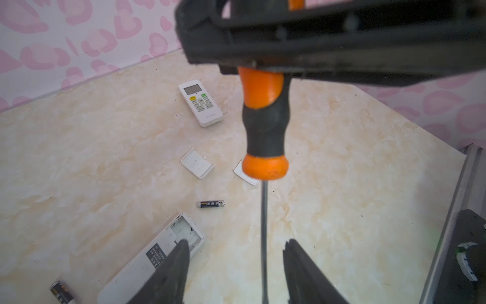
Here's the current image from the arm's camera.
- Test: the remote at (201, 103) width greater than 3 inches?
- no
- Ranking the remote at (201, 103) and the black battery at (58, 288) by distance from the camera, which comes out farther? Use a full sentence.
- Between the remote at (201, 103) and the black battery at (58, 288), the greater distance from the camera belongs to the remote.
